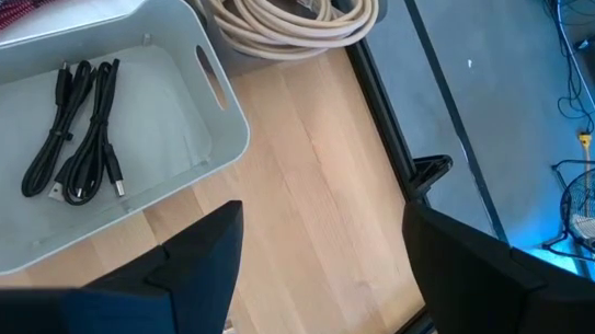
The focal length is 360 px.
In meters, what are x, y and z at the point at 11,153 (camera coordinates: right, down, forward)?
(-0.222, -0.010, 0.272)

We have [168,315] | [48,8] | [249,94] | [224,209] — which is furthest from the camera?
[249,94]

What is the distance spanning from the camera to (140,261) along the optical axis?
68mm

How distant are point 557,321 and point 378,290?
40.2 cm

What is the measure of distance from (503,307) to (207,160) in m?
0.305

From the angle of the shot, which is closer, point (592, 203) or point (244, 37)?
point (244, 37)

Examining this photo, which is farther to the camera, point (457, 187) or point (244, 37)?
point (457, 187)

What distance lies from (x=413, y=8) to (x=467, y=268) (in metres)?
2.013

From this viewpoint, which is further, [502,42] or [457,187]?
[502,42]

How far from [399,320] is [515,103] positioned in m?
2.185

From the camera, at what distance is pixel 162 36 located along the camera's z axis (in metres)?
0.313

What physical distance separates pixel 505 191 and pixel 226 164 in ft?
7.072

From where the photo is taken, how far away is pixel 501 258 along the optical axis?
0.235 ft

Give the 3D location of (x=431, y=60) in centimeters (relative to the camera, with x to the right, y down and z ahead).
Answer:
(69.0, -55.0, 183.9)

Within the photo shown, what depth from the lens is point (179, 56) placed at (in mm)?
322

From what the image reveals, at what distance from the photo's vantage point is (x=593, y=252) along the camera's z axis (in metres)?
2.098

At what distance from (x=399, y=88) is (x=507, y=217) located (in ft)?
3.308

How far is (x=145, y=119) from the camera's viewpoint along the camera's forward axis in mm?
321

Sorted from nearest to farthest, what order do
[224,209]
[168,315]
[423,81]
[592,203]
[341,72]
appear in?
[168,315]
[224,209]
[341,72]
[423,81]
[592,203]

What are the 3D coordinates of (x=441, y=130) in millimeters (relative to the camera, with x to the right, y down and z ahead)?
(730, -185, 1826)

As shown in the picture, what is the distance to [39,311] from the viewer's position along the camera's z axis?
34mm

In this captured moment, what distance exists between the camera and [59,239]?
0.869 feet

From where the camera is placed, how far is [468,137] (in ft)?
6.330
